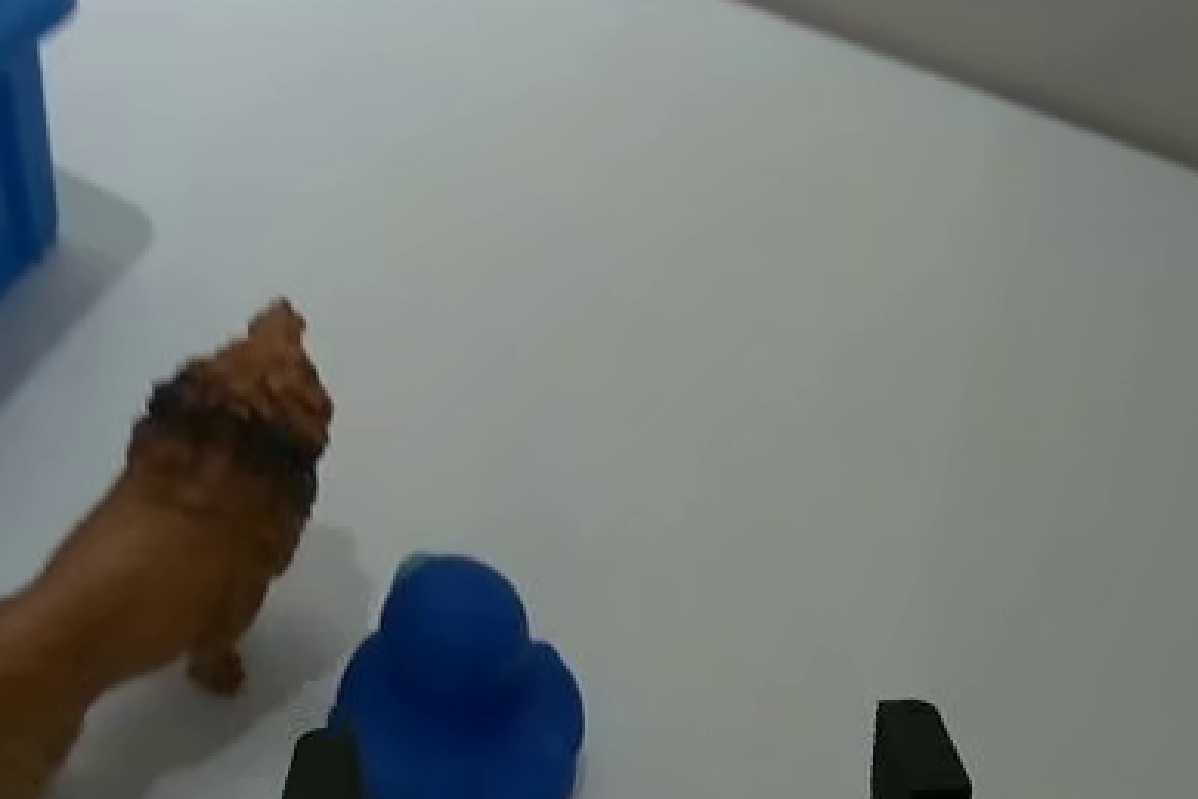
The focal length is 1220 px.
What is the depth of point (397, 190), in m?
0.35
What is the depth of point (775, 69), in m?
0.44
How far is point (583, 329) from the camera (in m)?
0.33
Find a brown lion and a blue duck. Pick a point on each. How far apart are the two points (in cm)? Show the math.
Brown lion: at (150, 593), depth ≈ 20.3 cm
Blue duck: at (459, 704), depth ≈ 21.9 cm
Offset in the image plane ≈ 5.5 cm
Depth offset = 21.9 − 20.3 = 1.6 cm
Distance = √(offset in the image plane² + depth offset²) = √(5.5² + 1.6²) = 5.7 cm
